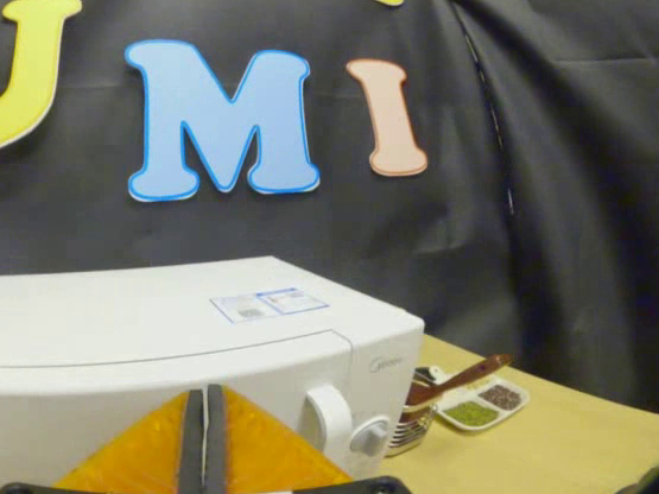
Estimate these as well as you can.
Say whether the spot at <107, 74> sits closer to the lens than the white microwave at <105, 354> does. Reply YES or NO.
NO
the depth at the dish? Give it in cm.
54.0 centimetres
the spot at <458, 48> vs the spot at <116, 468>, which is further away
the spot at <458, 48>
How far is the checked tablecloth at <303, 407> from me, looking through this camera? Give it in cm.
I can't spot any checked tablecloth.
